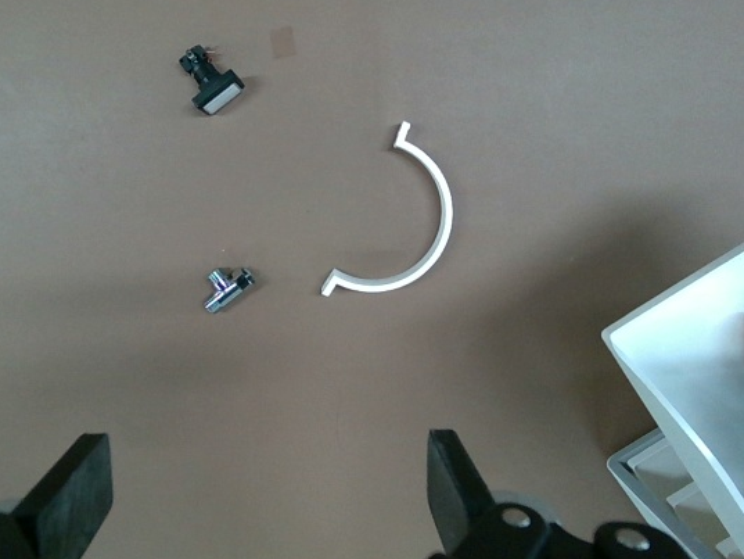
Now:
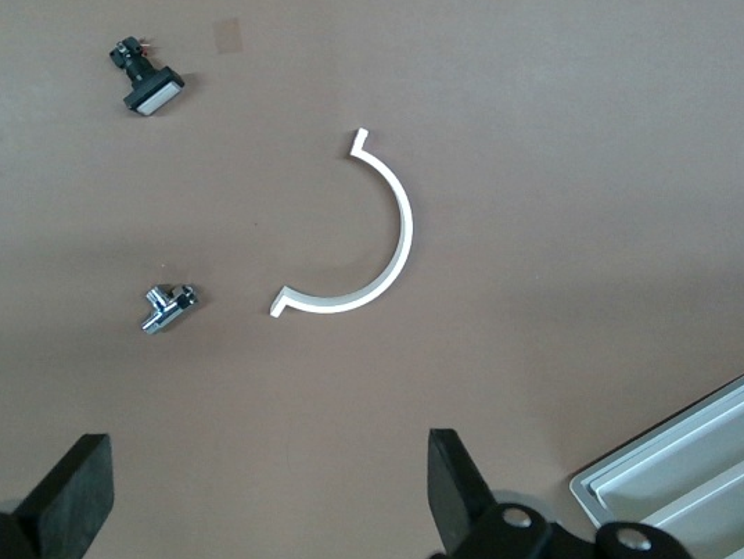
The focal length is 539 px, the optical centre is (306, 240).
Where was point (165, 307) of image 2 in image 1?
[226, 287]
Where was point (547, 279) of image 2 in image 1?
[581, 261]
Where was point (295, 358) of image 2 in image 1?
[344, 336]
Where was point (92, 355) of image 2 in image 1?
[158, 333]
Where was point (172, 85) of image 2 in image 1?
[234, 86]
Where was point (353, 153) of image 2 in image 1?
[397, 144]
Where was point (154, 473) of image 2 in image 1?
[213, 445]
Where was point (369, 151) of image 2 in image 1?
[411, 143]
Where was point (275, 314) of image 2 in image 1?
[325, 293]
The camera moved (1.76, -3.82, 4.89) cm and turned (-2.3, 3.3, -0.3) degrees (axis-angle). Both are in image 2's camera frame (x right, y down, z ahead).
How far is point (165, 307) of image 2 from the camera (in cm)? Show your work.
In image 1: (226, 287)
Lens distortion: small
Corrected for the turn = (226, 287) rotated by (2.3, -3.3, 0.3) degrees = (194, 265)
Parallax in y = 265 - 307 = -42 px
Pixels from centre = 265 - 240 = 25 px
Depth = (focal length * move down - pixels from centre * move ahead) / parallax = (539 * (-3.82) - 25 * 4.89) / (-42) = (-2058.98 - 122.25) / (-42) = -2181.23 / (-42) = 51.9 cm
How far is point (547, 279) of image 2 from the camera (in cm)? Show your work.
In image 1: (581, 261)
Lens distortion: small
Corrected for the turn = (581, 261) rotated by (2.3, -3.3, 0.3) degrees = (543, 240)
Parallax in y = 240 - 279 = -39 px
Pixels from centre = 240 - 240 = 0 px
Depth = (focal length * move down - pixels from centre * move ahead) / parallax = (539 * (-3.82) - 0 * 4.89) / (-39) = (-2058.98 - 0) / (-39) = -2058.98 / (-39) = 52.8 cm
